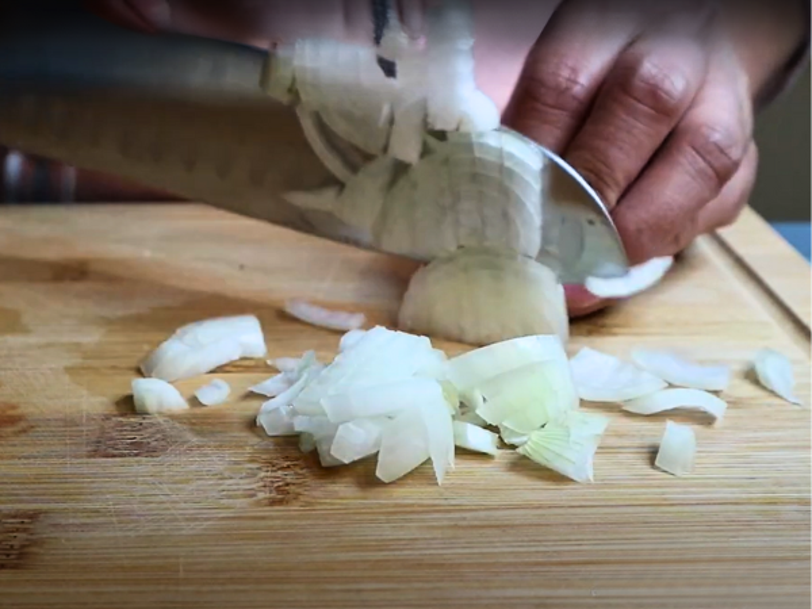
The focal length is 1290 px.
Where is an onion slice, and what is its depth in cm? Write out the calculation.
Location: (206, 348)
Edges: (141, 368), (261, 329)
Apparent size = √((261 − 141)² + (368 − 329)²) = 126 px
True size ≈ 4.2 cm
Depth = focal length × true size ÷ apparent size = 1290 × 4.2 ÷ 126 = 43.0 cm
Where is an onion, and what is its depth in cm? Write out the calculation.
Location: (485, 298)
Edges: (403, 297), (565, 301)
Apparent size = √((565 − 403)² + (301 − 297)²) = 162 px
True size ≈ 5.5 cm
Depth = focal length × true size ÷ apparent size = 1290 × 5.5 ÷ 162 = 43.8 cm
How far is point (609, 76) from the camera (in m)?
0.457
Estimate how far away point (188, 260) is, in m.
0.511
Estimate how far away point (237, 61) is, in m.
0.438
